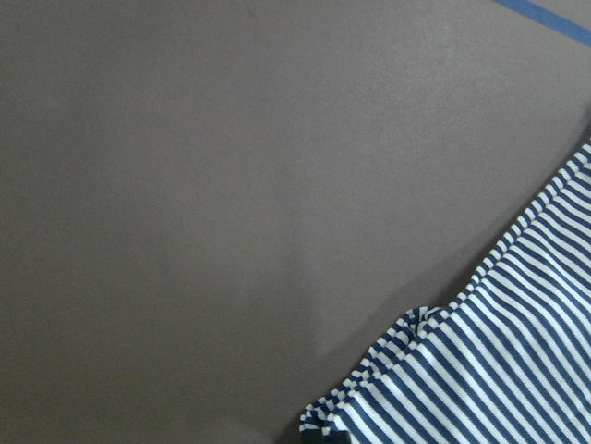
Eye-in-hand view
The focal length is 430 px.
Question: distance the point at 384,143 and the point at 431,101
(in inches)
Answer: ~1.4 in

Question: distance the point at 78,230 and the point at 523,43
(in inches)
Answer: ~9.3 in

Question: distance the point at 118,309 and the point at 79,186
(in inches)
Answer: ~2.0 in

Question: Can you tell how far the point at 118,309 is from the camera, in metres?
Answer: ~0.167 m

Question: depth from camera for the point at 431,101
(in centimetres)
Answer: ~21.0 cm

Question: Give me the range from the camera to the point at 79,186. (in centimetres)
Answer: ~17.0 cm

